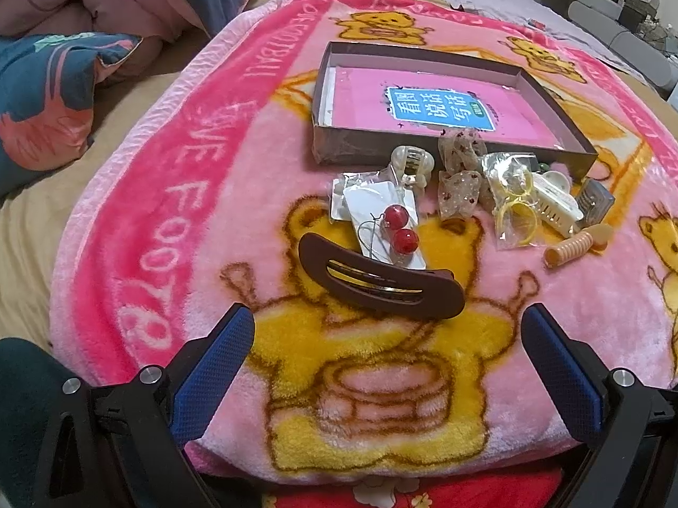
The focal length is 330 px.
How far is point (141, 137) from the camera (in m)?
0.276
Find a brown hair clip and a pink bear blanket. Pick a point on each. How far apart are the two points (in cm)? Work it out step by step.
Brown hair clip: at (413, 293), depth ≈ 19.1 cm
Pink bear blanket: at (190, 224), depth ≈ 22.3 cm
Difference in the image plane ≈ 17.4 cm
Depth difference = 22.3 - 19.1 = 3.2 cm
Straight-line distance = √(difference in the image plane² + depth difference²) = √(17.4² + 3.2²) = 17.7 cm
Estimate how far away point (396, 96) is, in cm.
38.0
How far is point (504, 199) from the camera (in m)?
0.250
